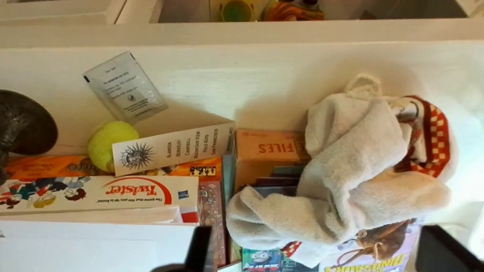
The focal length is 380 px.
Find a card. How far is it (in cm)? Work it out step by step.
Pixel: (191, 145)
Endpoints: (114, 160), (232, 137)
Span in the image = sqrt((232 - 114)^2 + (160 - 137)^2) = 120 px
True span ≈ 14.6 cm
Distance from the camera = focal length * true span / span in the image = 380 * 14.6 / 120 = 46.2 cm
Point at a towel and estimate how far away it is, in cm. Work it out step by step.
Pixel: (360, 194)
Endpoints: (227, 222), (417, 133)
Span in the image = sqrt((417 - 227)^2 + (222 - 133)^2) = 210 px
True span ≈ 24.2 cm
Distance from the camera = focal length * true span / span in the image = 380 * 24.2 / 210 = 43.8 cm
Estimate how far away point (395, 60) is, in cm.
42.0
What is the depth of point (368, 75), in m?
0.427
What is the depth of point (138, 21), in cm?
51.2
